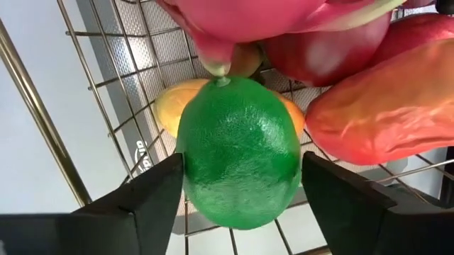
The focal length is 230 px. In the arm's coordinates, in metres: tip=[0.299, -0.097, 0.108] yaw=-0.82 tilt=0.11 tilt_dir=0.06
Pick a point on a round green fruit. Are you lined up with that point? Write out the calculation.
Round green fruit: pixel (237, 152)
Going straight down, the gripper lands at: (248, 164)
Gap right in the image ~ -0.007 m
Gap up in the image ~ 0.012 m
Image right, in the arm's axes = (cos(yaw), sin(yaw)) = (cos(-0.82), sin(-0.82)) = (0.682, -0.731)
Image up, in the arm's axes = (-sin(yaw), cos(yaw)) = (0.731, 0.682)
Move = gap right * image right + gap up * image up = -0.007 * (0.682, -0.731) + 0.012 * (0.731, 0.682) = (0.004, 0.013) m
Target = tip + move = (0.299, -0.097) + (0.004, 0.013) = (0.303, -0.084) m
Length of the move = sqrt(0.004**2 + 0.013**2) = 0.014 m
Lined up (within 0.02 m)? 0.014 < 0.02, so yes
